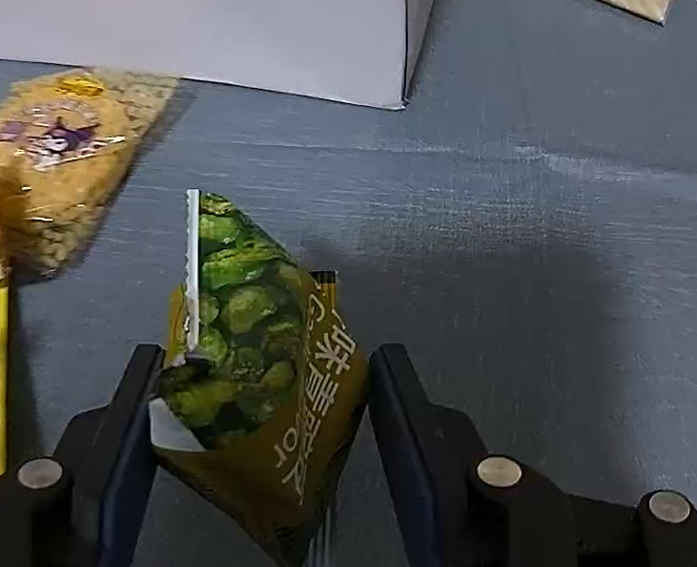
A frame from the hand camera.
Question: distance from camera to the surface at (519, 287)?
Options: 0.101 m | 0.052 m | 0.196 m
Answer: 0.196 m

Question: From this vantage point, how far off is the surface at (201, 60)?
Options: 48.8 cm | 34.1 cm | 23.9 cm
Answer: 23.9 cm

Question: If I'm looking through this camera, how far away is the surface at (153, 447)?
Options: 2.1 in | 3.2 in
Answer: 3.2 in

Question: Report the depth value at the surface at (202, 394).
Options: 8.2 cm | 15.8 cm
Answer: 8.2 cm

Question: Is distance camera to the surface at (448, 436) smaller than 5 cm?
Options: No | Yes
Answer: No

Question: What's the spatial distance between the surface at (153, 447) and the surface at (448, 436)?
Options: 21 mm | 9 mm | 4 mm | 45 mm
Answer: 45 mm

